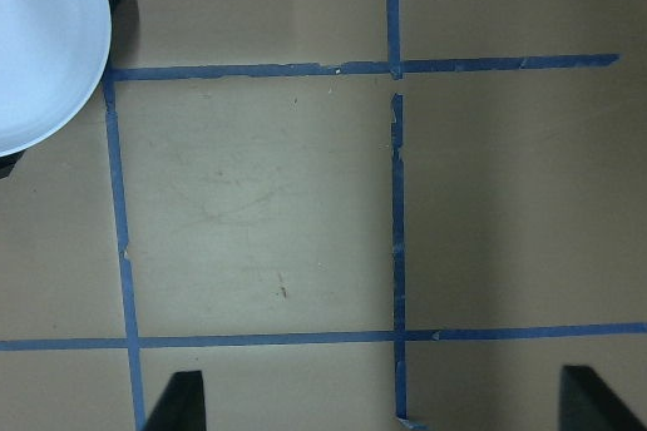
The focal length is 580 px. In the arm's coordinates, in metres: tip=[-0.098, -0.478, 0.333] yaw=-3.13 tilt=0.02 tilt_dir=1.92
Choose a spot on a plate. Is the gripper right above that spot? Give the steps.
Plate: at (18, 20)
Spot straight below the gripper: (345, 186)
Gap right in the picture ≈ -0.256 m
Gap up in the picture ≈ 0.143 m
Picture right, in the arm's axes = (cos(yaw), sin(yaw)) = (cos(-3.13), sin(-3.13)) = (-1.000, -0.012)
Picture up, in the arm's axes = (-sin(yaw), cos(yaw)) = (0.012, -1.000)
Move = gap right × picture right + gap up × picture up = -0.256 × (-1.000, -0.012) + 0.143 × (0.012, -1.000) = (0.258, -0.140) m
New position = tip + move = (-0.098, -0.478) + (0.258, -0.140) = (0.160, -0.618) m
Length of the move = √(0.258² + (-0.140)²) = 0.294 m
Lined up (within 0.02 m)? 0.294 ≥ 0.02, so no
